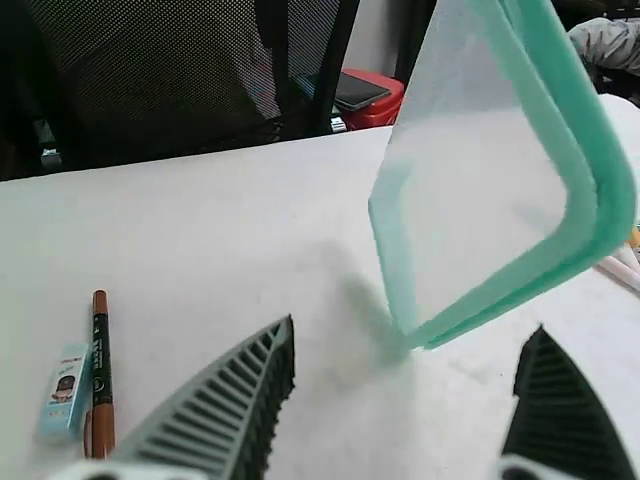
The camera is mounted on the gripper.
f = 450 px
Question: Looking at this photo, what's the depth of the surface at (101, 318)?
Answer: approximately 0.326 m

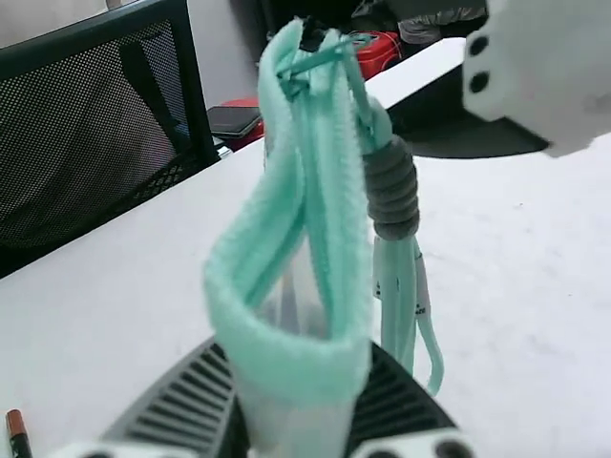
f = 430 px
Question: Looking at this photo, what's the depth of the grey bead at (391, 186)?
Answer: approximately 0.123 m

